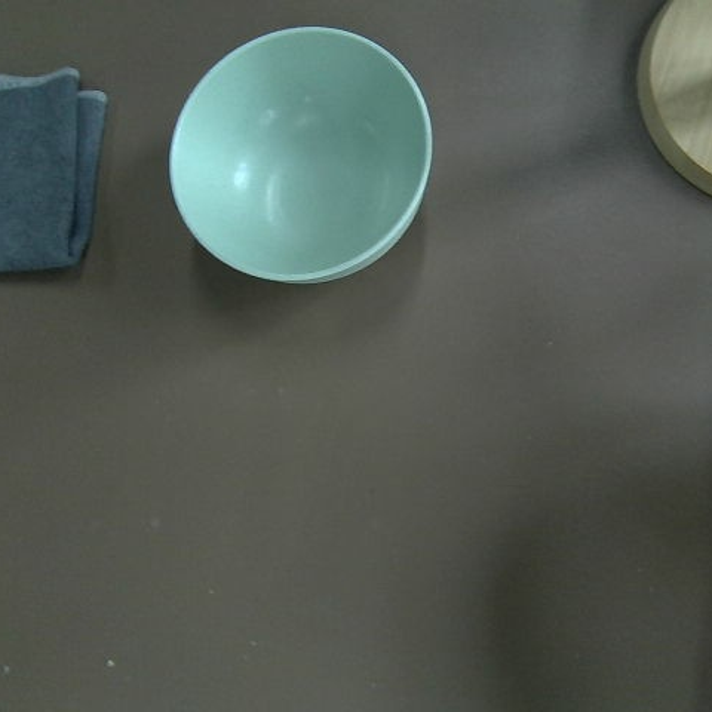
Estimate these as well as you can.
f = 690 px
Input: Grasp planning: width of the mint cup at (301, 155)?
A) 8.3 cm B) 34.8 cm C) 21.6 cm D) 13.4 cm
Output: D
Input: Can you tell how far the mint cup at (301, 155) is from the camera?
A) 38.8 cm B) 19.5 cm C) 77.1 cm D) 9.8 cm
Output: A
